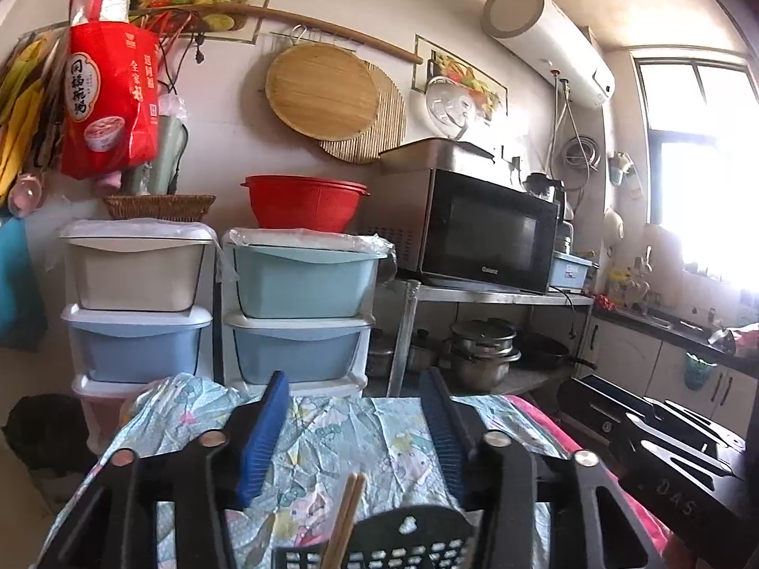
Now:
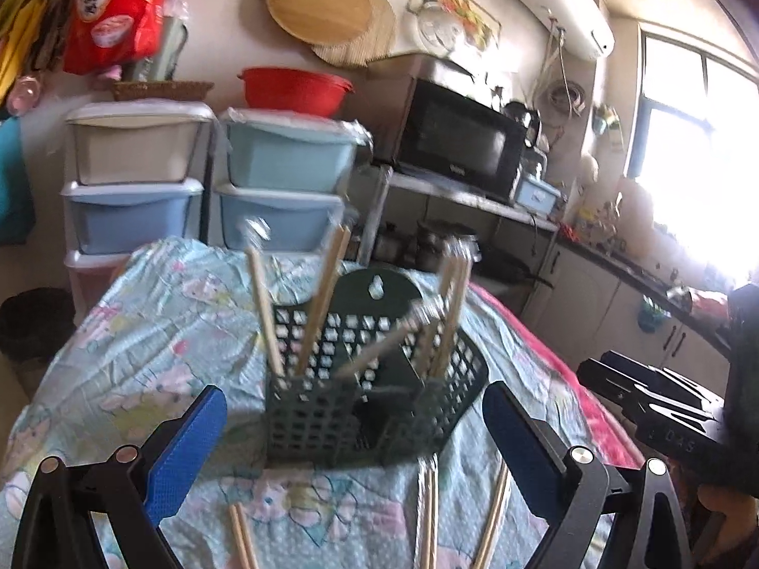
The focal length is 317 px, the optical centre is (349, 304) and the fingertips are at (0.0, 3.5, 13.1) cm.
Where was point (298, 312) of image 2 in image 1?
[312, 554]
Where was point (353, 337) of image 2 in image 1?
[380, 566]
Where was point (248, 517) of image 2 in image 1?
out of view
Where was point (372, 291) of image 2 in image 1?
[402, 530]
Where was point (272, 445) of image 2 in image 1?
out of view
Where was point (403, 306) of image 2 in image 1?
[441, 533]
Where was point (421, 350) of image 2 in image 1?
[461, 566]
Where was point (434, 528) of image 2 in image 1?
out of view
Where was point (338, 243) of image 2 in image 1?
[358, 489]
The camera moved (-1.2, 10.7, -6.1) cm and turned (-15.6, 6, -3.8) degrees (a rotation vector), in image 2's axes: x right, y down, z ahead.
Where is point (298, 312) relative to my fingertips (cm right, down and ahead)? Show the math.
In image 1: (312, 554)
Lens distortion: too large to triangulate
Depth by eye: about 25.7 cm
Right of the camera = (x - centre x) * depth / focal length = (298 - 349) * 25.7 / 317 = -4.1 cm
Down from the camera = (y - centre y) * depth / focal length = (312 - 304) * 25.7 / 317 = 0.6 cm
Offset = (right, down, depth) - fingertips = (-4.1, 0.6, 25.7) - (0.0, 3.5, 13.1) = (-4.1, -2.9, 12.6) cm
Between the fingers? no
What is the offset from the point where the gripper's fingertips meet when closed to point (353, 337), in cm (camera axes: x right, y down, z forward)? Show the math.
In image 1: (380, 566)
Lens distortion: too large to triangulate
Depth by eye: about 27.8 cm
Right of the camera = (x - centre x) * depth / focal length = (353 - 349) * 27.8 / 317 = 0.4 cm
Down from the camera = (y - centre y) * depth / focal length = (337 - 304) * 27.8 / 317 = 2.9 cm
Offset = (right, down, depth) - fingertips = (0.4, 2.9, 27.8) - (0.0, 3.5, 13.1) = (0.4, -0.6, 14.7) cm
Between the fingers? no
